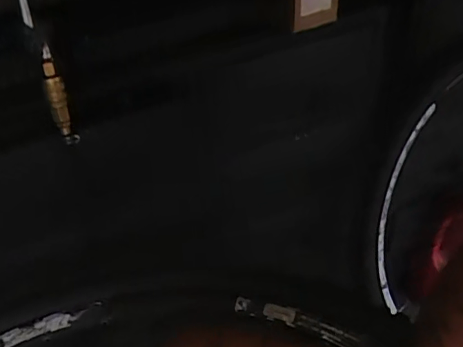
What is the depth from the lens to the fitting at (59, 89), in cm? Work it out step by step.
Edges: (43, 44), (71, 144)
Actual span across the line of sight ≈ 10.3 cm
Apparent span = √((71 - 43)² + (144 - 44)²) = 104 px
Focal length ≈ 500 px
Depth = focal length × actual span / apparent span = 500 × 10.3 / 104 = 49.5 cm
